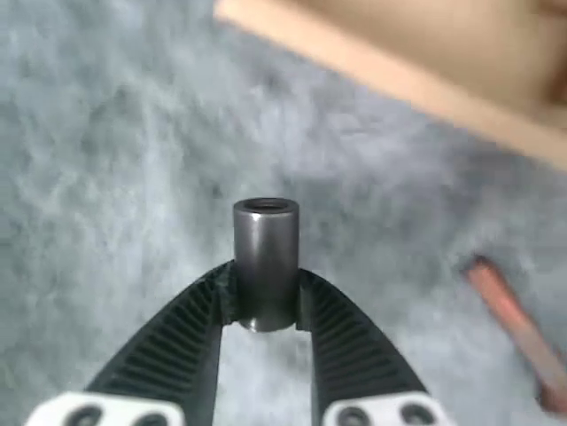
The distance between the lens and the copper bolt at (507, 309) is six inches.
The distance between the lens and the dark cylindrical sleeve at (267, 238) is four inches.
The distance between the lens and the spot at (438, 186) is five inches.
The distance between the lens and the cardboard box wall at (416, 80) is three inches.
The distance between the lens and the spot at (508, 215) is five inches.
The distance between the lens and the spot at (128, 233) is six inches.
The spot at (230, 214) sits six inches from the camera.
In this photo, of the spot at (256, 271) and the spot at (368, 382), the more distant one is the spot at (256, 271).
